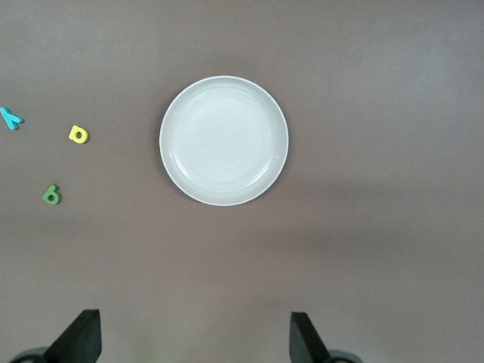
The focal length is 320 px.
How far are the tips of the gripper jaws from the beige plate? 15.1 inches
Find the can and give the pixel. I'd need a view that shows the can, and this one doesn't.
